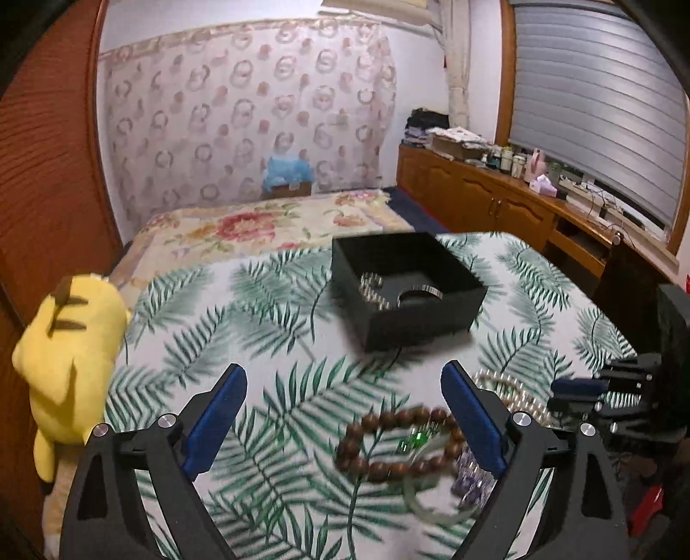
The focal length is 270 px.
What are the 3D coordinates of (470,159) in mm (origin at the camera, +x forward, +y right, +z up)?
(1489, 851, 909)

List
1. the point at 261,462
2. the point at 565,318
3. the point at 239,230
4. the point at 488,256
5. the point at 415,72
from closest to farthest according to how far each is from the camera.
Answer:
the point at 261,462 < the point at 565,318 < the point at 488,256 < the point at 239,230 < the point at 415,72

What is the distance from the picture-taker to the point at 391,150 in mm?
2066

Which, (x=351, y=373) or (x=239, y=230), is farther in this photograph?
(x=239, y=230)

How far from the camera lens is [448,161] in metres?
1.582

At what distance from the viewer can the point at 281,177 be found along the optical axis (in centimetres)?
183.2

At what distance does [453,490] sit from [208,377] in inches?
8.80

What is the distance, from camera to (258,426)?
180mm

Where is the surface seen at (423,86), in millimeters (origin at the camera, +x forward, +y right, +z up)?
(1721, 690, 1808)

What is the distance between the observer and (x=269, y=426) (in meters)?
0.181

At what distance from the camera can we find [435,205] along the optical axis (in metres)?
1.840

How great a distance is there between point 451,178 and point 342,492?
6.190 ft

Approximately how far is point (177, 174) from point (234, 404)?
2.126 meters

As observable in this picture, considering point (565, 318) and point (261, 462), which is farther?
point (565, 318)

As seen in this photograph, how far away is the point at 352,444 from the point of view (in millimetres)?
163

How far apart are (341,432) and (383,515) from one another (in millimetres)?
73

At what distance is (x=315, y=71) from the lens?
57.64 inches

